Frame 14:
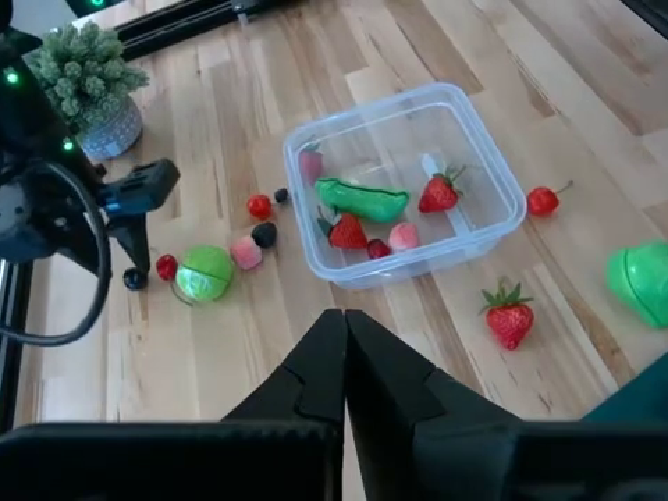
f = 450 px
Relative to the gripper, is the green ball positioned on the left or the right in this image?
left
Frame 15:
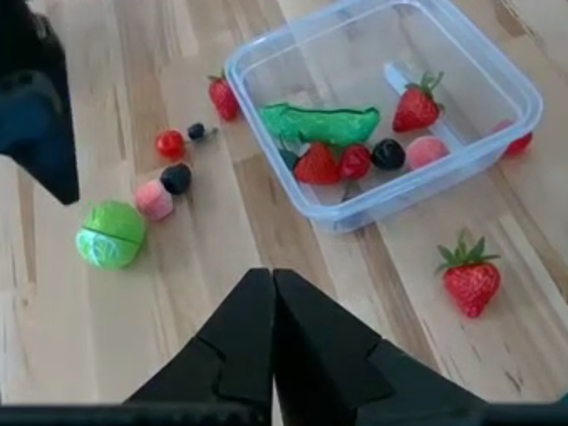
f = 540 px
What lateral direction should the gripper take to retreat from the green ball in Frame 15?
right
